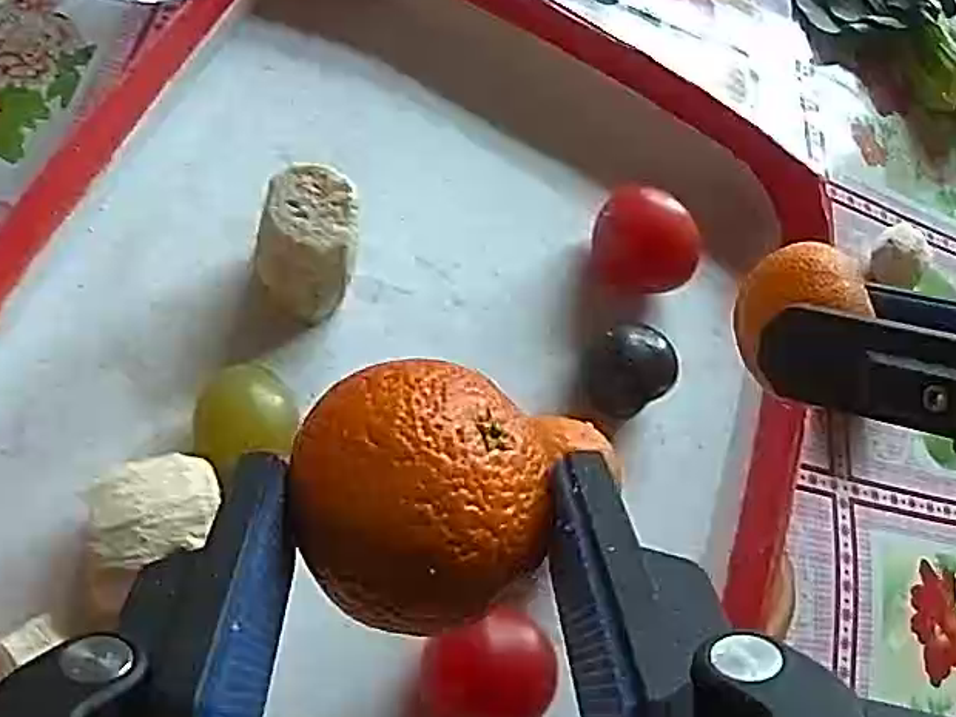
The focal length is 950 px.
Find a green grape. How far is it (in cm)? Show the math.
Position in the image: (245, 407)
Opposite edges: (193, 436), (292, 394)
Apparent size = sqrt((292 - 193)^2 + (436 - 394)^2) = 108 px
Physical size ≈ 2.5 cm
Distance = focal length * physical size / apparent size = 950 * 2.5 / 108 = 22.0 cm
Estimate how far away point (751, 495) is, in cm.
25.2
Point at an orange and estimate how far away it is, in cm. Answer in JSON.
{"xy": [417, 463], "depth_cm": 10.9}
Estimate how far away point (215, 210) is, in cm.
25.6
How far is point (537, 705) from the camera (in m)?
0.193
